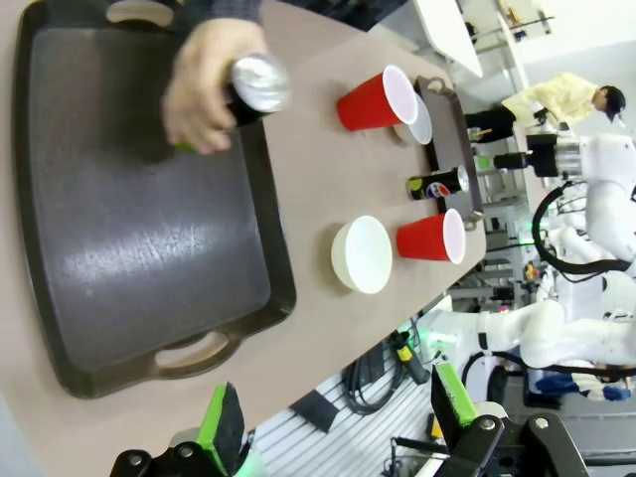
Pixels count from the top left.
The nearer to the camera, of the point at (444, 199) and the point at (110, 299), is the point at (110, 299).
As far as I can tell, the point at (374, 323) is 624 mm from the camera.
From the viewpoint of this photo, the point at (571, 17) is 2865 mm away.
Relative to the camera, the point at (411, 210) sits at a depth of 761 mm.
The camera is separated from the point at (64, 445) by 251 mm.
Taking depth into account, the point at (92, 328) and the point at (374, 323) are 463 mm apart.
In camera coordinates, the point at (92, 328) has a depth of 295 mm.
